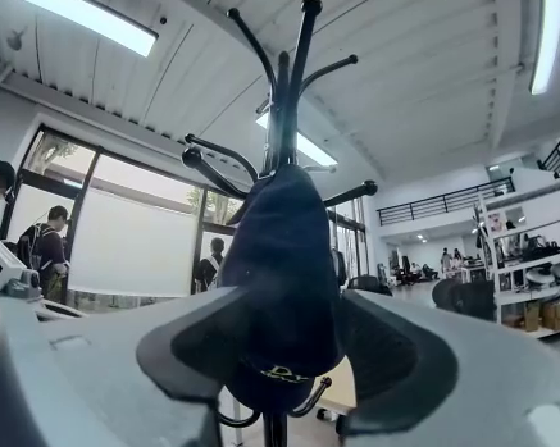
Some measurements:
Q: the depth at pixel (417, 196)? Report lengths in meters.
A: About 4.34 m from the camera.
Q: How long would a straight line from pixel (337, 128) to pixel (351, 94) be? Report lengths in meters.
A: About 0.40 m.
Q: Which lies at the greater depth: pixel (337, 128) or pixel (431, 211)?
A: Pixel (431, 211) lies farther out.
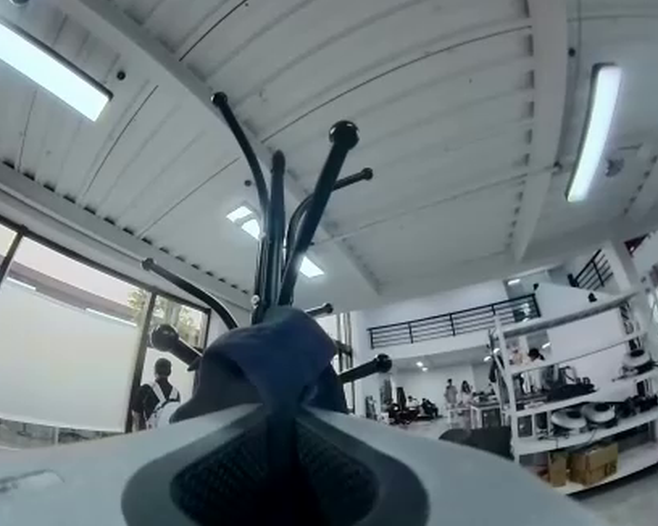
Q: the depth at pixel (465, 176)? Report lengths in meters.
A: About 1.90 m from the camera.
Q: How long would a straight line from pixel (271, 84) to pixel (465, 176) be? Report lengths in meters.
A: About 1.60 m.
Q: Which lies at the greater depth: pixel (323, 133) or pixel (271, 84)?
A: Pixel (323, 133) lies farther out.
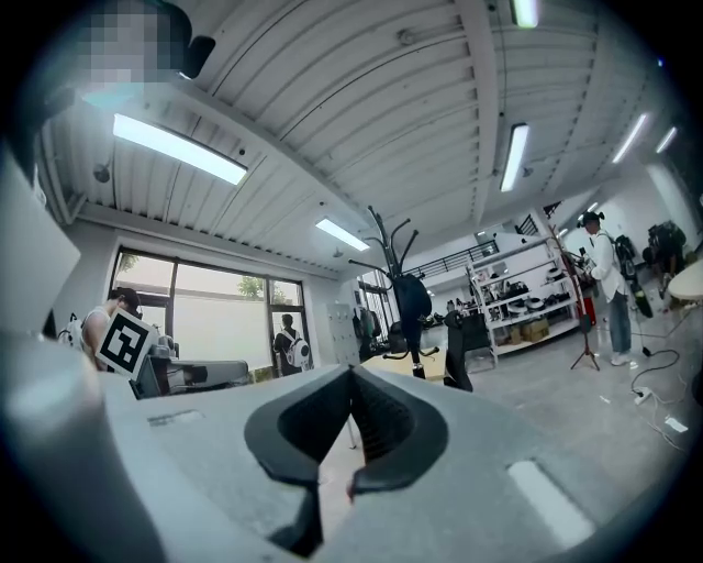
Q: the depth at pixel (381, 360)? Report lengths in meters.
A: About 1.88 m from the camera.
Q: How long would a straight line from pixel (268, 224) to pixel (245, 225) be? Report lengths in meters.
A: About 0.34 m.
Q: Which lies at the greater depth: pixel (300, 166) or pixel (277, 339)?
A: Pixel (277, 339) lies farther out.
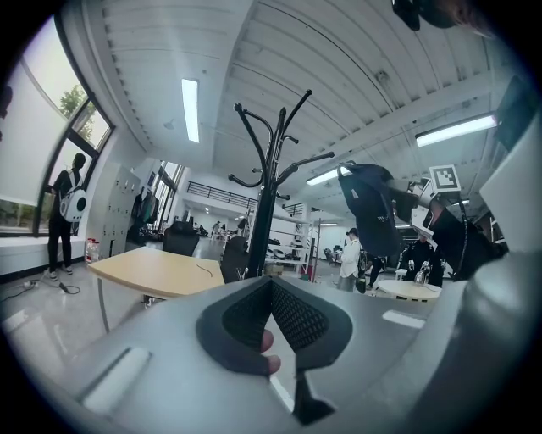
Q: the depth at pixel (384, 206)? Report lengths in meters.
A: About 0.29 m from the camera.
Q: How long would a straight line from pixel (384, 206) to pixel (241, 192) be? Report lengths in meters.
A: About 4.65 m.
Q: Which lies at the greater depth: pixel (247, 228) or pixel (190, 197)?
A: Pixel (190, 197) lies farther out.
